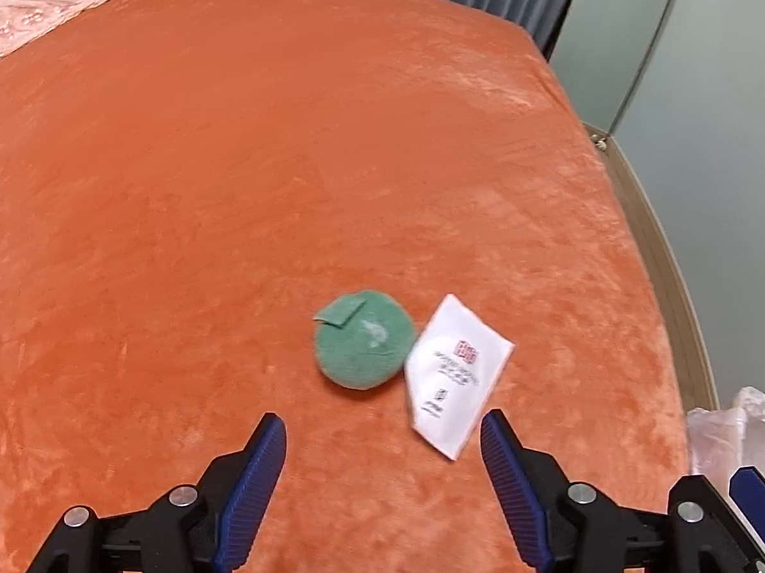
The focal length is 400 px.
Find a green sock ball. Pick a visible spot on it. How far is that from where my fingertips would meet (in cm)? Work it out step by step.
Where the fingertips would meet: pixel (380, 416), depth ≈ 13.1 cm
Green sock ball: pixel (363, 332), depth ≈ 25.1 cm
Forward = object depth - fingertip depth = 25.1 - 13.1 = 12.0 cm
Right of the fingertips ≈ -1.1 cm
Down from the fingertips ≈ -2.3 cm
Straight-line distance = √(forward² + right² + down²) = √(12.0² + (-1.1)² + (-2.3)²) = 12.3 cm
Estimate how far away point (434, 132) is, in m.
0.47
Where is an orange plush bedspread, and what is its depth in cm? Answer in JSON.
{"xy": [107, 254], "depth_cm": 28.0}
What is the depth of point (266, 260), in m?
0.31
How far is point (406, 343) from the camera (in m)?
0.27
